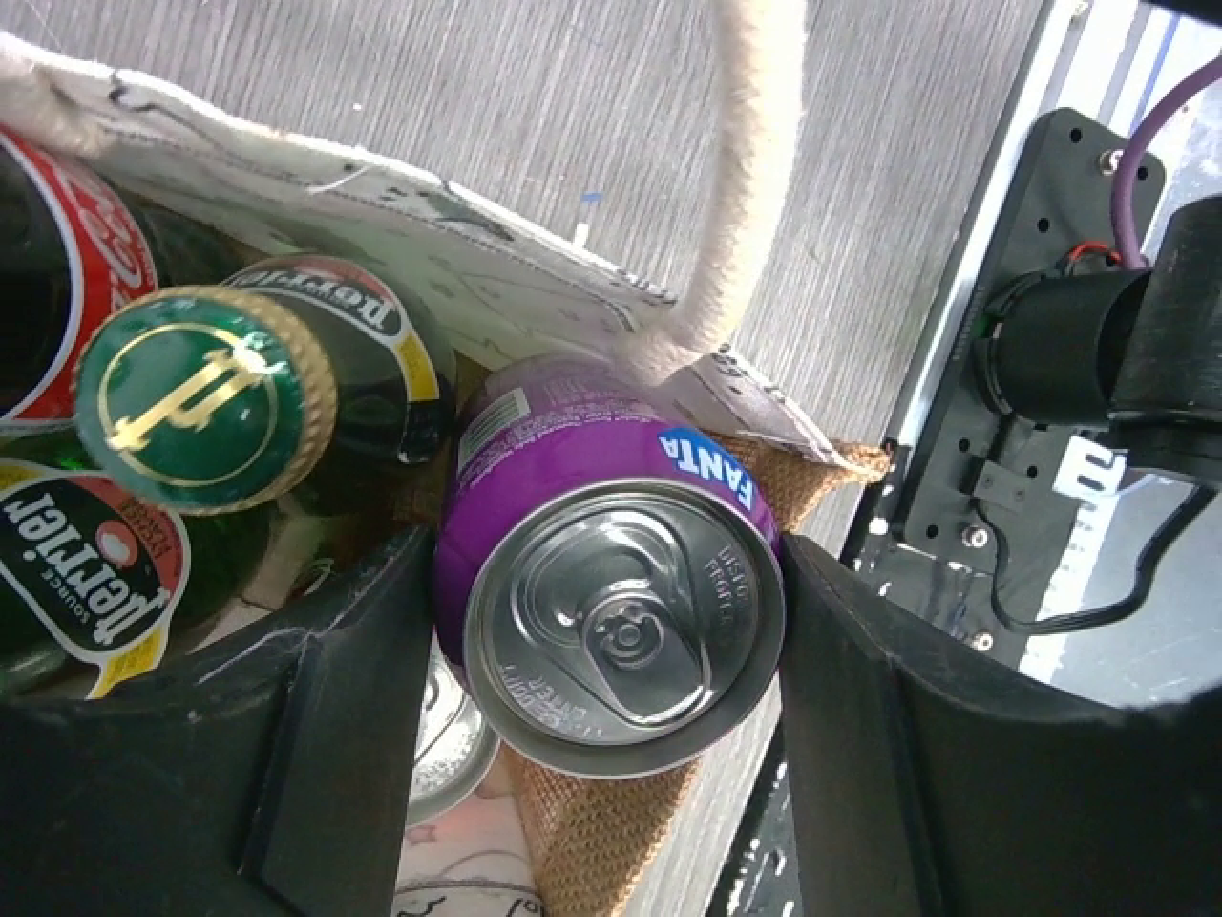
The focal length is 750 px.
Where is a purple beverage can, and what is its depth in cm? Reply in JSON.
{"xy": [608, 597], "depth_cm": 11.6}
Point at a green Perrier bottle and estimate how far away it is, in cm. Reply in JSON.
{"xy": [104, 572], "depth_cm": 13.9}
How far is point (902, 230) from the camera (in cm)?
31.3
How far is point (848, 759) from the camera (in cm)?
9.4
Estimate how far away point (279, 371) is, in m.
0.089
